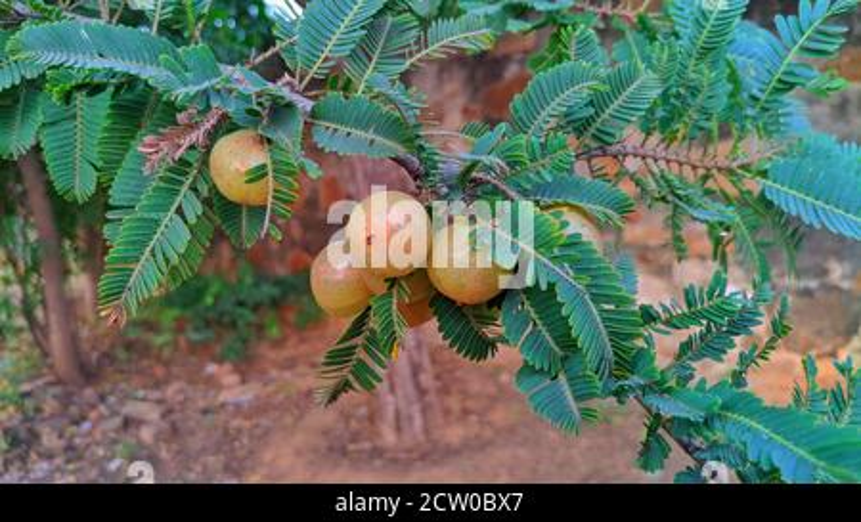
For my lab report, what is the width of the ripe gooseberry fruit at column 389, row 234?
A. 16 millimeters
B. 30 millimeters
B
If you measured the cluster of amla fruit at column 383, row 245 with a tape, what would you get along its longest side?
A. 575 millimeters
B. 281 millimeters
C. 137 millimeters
C
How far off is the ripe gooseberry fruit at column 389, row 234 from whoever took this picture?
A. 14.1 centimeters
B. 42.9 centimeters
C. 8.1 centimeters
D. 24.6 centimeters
B
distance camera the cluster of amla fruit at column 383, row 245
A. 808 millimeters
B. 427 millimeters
B
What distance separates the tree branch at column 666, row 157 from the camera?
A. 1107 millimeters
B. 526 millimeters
B
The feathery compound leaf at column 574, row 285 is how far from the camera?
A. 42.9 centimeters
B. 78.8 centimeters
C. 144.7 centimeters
A
